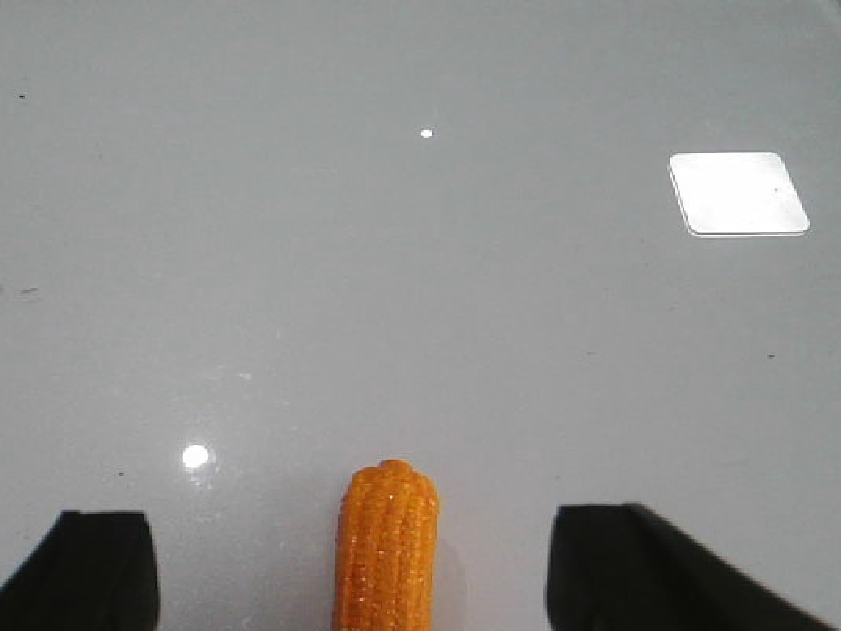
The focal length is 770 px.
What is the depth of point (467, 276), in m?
0.49
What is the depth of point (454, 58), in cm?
63.5
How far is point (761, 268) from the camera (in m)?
0.48
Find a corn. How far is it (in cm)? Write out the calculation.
Location: (387, 539)
Edges: (336, 603), (430, 609)
Size in the image = sqrt((430 - 336)**2 + (609 - 603)**2) = 94 px
Physical size ~ 4.0 cm
Depth = focal length * physical size / size in the image = 770 * 4.0 / 94 = 32.8 cm
